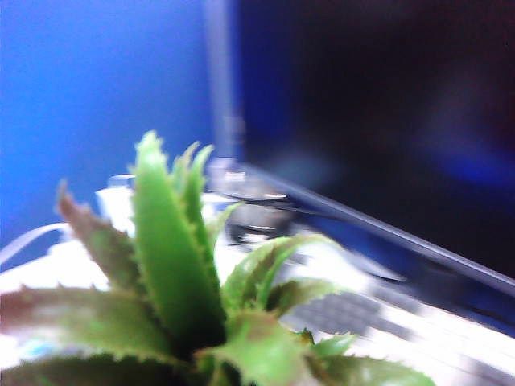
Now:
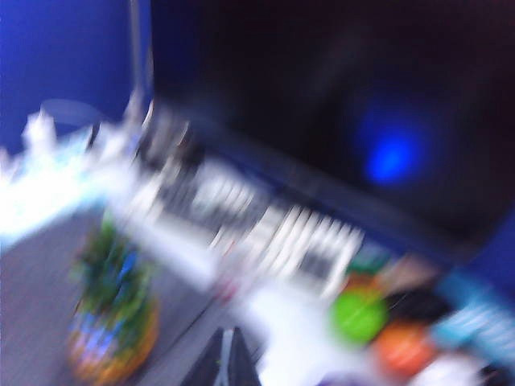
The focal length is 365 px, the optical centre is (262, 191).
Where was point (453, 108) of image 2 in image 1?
out of view
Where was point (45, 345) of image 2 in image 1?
out of view
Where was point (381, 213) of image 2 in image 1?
out of view
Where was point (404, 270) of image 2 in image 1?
out of view
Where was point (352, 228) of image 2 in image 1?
out of view
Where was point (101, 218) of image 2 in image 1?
hidden
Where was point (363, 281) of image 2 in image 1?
out of view
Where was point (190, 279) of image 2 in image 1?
out of view
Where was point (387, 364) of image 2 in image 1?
out of view
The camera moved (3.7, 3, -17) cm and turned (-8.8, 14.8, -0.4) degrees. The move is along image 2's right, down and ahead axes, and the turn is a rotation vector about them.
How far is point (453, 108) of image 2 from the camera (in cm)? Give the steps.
Same point in image 1: out of view, so can't triangulate
Depth ≈ 44.1 cm
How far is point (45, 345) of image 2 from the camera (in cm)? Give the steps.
Same point in image 1: out of view, so can't triangulate
Depth ≈ 48.1 cm
